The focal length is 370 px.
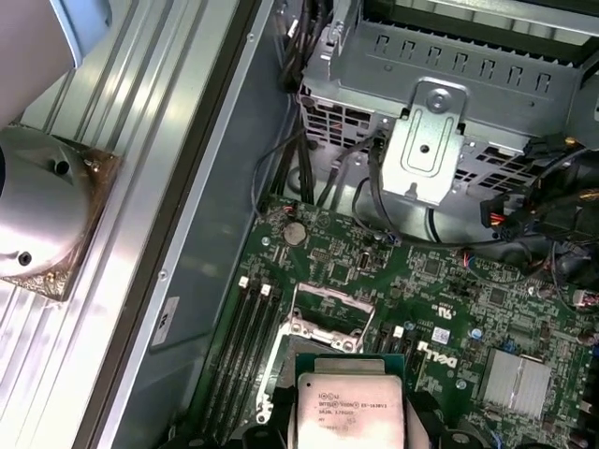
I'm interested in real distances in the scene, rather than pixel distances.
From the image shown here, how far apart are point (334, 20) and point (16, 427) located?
0.365m

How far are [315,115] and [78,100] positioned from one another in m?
0.224

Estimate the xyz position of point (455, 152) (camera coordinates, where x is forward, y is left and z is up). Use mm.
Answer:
(194, -82, 41)

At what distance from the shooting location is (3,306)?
0.939 ft

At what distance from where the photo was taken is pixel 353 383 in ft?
0.420

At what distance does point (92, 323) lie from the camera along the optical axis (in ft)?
0.926

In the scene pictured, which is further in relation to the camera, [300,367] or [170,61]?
[170,61]

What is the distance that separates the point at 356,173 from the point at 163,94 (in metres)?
0.178

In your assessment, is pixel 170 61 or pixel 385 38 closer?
pixel 385 38

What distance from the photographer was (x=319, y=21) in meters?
0.189

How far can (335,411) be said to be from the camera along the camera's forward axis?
12.7 centimetres

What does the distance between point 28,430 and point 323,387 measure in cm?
28.5

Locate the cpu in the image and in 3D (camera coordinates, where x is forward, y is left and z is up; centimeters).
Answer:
(348, 408), at (12.6, -1.7, -6.1)

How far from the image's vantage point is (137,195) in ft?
0.957

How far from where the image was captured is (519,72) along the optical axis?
193 millimetres

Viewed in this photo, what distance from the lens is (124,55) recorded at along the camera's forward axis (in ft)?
1.063

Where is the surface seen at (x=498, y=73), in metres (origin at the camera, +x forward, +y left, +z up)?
(0.195, -0.106, 0.083)

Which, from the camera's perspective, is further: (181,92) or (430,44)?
(181,92)
